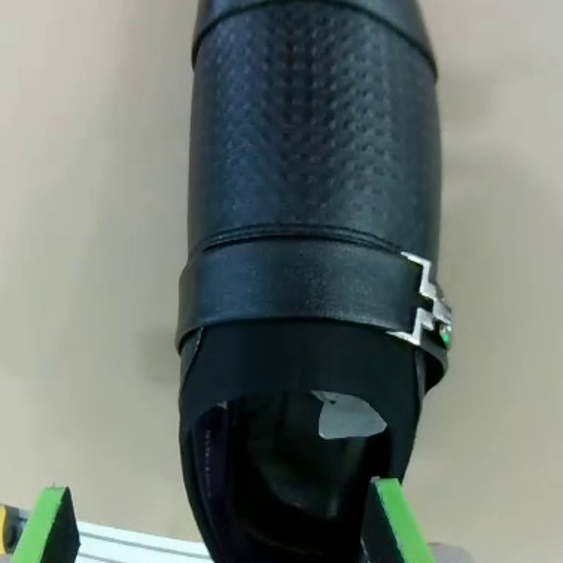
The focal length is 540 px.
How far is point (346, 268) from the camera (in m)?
0.14
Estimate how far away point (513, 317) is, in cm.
20.9
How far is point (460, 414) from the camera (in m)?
0.23
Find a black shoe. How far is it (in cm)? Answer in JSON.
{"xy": [317, 322], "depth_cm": 13.5}
